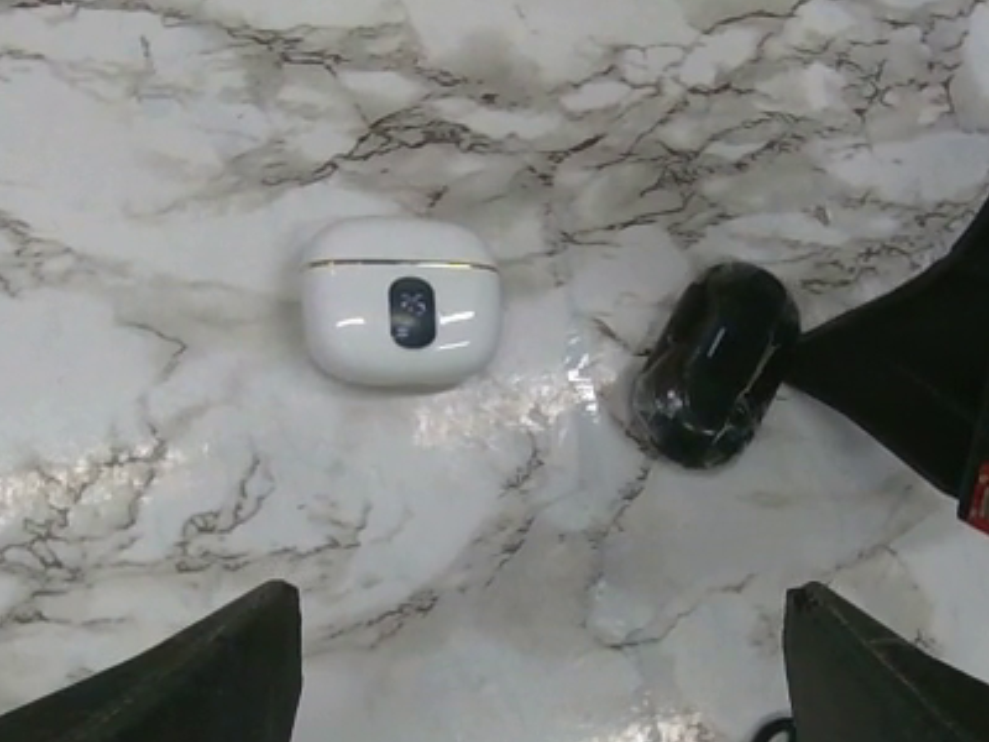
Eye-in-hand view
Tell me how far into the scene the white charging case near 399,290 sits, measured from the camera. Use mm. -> 253 millimetres
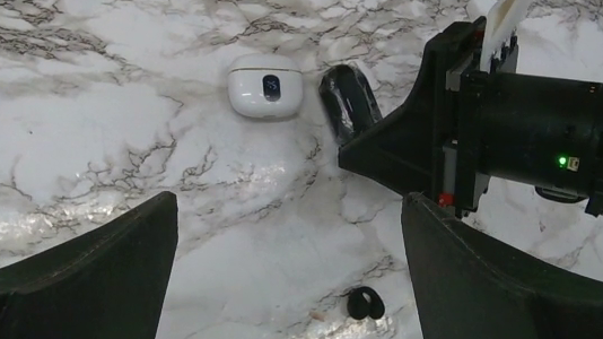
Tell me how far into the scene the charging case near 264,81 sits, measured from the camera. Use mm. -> 302 millimetres
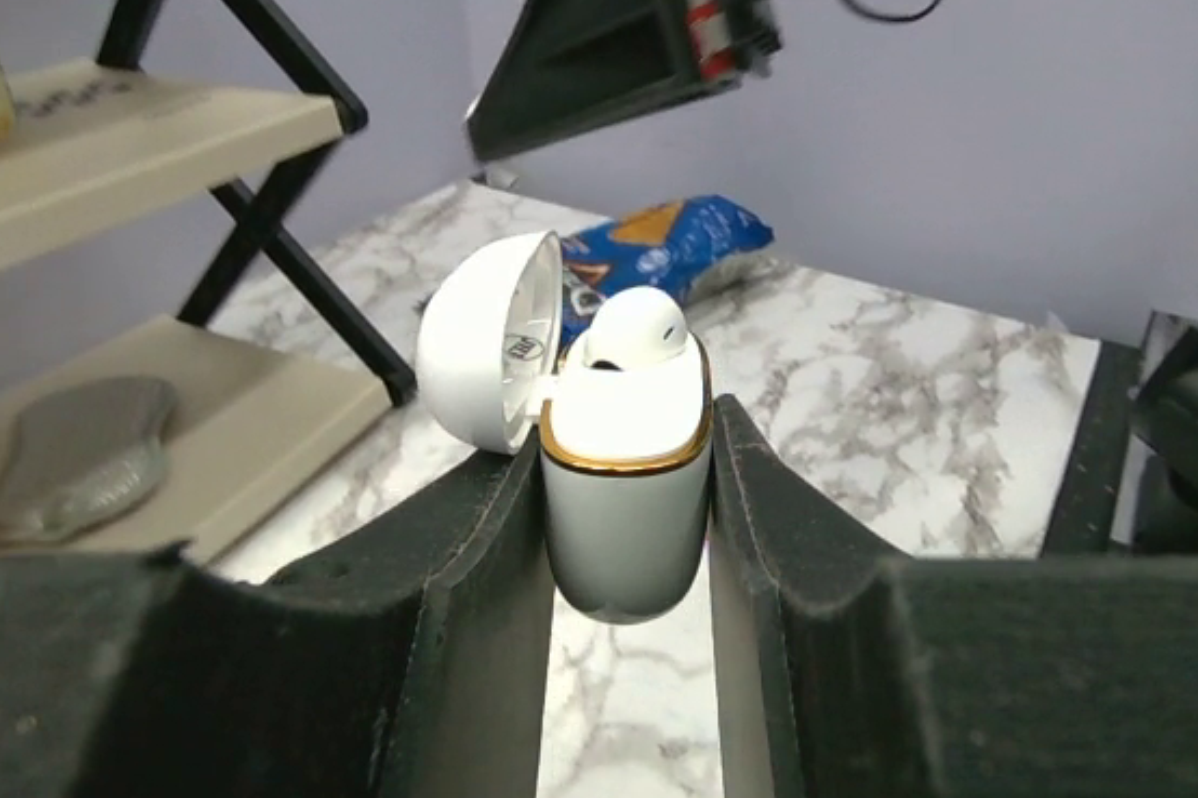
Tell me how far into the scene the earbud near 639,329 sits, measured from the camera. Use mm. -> 133 millimetres
